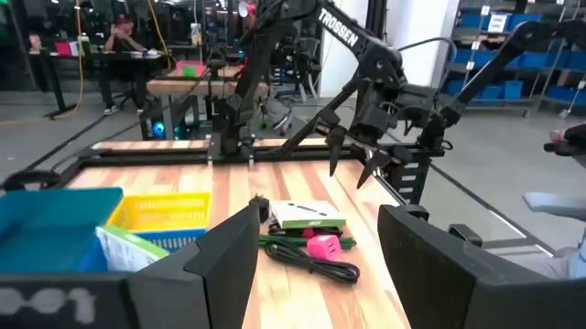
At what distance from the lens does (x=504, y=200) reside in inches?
96.93

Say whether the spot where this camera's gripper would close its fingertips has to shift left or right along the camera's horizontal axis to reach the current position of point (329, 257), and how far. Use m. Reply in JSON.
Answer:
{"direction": "right", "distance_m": 0.041}

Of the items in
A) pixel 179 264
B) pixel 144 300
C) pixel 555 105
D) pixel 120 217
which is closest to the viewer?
pixel 144 300

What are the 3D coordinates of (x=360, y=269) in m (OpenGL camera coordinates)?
(0.102, -0.160, -0.466)

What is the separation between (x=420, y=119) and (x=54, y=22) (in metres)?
4.963

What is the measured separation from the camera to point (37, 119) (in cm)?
365.1

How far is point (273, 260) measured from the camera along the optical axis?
47.3 centimetres

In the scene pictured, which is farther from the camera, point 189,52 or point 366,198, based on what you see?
point 189,52

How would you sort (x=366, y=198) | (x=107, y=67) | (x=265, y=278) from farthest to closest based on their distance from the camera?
(x=107, y=67) → (x=366, y=198) → (x=265, y=278)

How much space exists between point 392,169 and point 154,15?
399.1cm

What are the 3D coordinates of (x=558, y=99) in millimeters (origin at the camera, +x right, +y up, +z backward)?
(4176, 1086, -4662)

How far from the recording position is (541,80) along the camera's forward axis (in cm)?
466.8

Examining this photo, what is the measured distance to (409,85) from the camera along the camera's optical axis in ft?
1.795

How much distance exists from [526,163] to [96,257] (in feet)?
13.171

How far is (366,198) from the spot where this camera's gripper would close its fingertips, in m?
0.585

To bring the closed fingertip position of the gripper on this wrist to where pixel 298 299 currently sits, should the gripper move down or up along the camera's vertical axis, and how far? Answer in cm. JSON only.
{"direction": "down", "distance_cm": 16.3}

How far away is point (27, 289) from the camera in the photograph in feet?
0.115

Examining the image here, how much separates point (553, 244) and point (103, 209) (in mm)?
2557

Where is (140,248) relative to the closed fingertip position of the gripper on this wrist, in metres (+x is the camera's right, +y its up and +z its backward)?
(-0.196, -0.078, -0.245)

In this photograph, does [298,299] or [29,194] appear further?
[29,194]

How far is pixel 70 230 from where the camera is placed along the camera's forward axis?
51.1cm

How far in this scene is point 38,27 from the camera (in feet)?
12.365

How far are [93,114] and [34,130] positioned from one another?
0.752 metres

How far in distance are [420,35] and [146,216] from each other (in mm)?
4154

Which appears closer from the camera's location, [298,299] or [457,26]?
[298,299]

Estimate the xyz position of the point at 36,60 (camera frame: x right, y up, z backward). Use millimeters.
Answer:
(-3569, 1471, -4044)

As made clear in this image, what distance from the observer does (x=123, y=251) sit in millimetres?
373
